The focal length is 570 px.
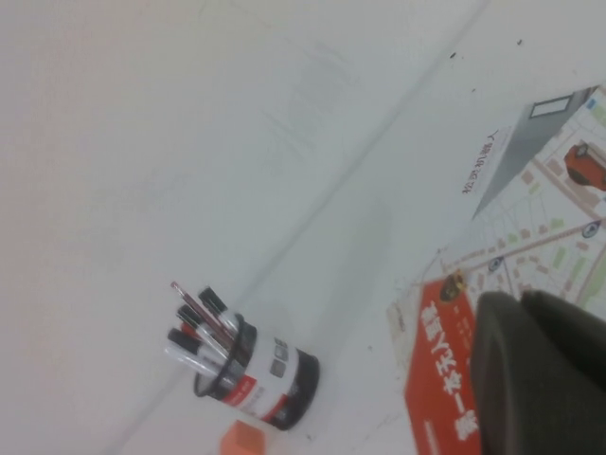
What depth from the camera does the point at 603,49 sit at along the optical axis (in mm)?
468

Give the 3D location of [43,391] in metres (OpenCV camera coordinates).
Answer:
(-0.442, 0.276, 1.012)

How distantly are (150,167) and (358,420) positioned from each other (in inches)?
19.91

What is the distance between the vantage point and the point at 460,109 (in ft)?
2.112

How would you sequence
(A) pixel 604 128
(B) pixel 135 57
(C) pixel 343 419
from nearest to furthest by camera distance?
(A) pixel 604 128, (C) pixel 343 419, (B) pixel 135 57

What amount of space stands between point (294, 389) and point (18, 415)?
68.5 centimetres

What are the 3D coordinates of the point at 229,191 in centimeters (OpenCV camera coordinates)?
(-10.0, -6.5, 86.9)

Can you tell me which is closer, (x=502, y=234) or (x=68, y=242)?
(x=502, y=234)

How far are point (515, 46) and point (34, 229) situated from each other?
0.704m

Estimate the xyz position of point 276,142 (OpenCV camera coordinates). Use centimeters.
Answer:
(-2.7, -13.5, 84.3)

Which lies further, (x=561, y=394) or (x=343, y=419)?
(x=343, y=419)

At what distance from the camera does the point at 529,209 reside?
411 mm

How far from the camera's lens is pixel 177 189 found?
2.818 ft

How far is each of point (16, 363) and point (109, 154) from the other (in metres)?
0.422

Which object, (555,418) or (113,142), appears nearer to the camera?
(555,418)

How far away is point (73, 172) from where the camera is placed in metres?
0.836

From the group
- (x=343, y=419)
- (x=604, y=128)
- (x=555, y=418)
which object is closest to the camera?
(x=555, y=418)

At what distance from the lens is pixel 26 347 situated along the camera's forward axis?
3.168 feet

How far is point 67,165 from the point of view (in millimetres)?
832

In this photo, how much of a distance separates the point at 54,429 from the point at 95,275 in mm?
347

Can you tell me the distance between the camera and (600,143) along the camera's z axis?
0.382 meters

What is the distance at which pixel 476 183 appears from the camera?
20.94 inches

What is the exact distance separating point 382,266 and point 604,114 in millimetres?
275
